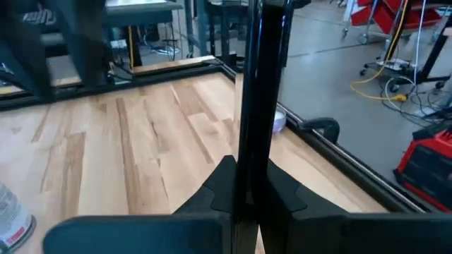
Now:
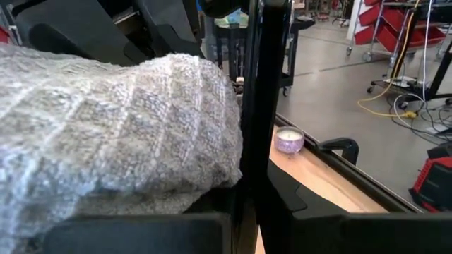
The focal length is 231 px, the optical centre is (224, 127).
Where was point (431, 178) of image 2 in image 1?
[414, 160]
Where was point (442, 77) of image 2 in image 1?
[434, 61]
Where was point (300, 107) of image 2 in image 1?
[292, 89]
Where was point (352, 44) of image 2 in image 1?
[348, 25]
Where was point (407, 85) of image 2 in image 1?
[400, 67]
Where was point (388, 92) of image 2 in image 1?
[381, 74]
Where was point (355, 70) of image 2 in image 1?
[350, 53]
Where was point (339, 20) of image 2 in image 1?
[337, 0]
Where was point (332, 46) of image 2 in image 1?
[328, 27]
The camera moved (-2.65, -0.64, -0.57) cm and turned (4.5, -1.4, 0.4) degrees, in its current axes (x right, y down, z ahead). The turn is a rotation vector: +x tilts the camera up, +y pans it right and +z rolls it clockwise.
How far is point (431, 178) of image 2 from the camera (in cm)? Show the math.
In image 1: (414, 160)
Lens distortion: small
With the camera's turn undone = (414, 160) rotated by (-4.5, 1.4, -0.4) degrees = (427, 178)
Shift in x = 427 − 431 = -4 px, too small to triangulate
Depth by eye ≈ 121.0 cm
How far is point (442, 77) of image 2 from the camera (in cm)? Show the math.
In image 1: (434, 61)
Lens distortion: small
With the camera's turn undone = (434, 61) rotated by (-4.5, 1.4, -0.4) degrees = (440, 77)
Shift in x = 440 − 442 = -2 px, too small to triangulate
Depth by eye ≈ 210.6 cm
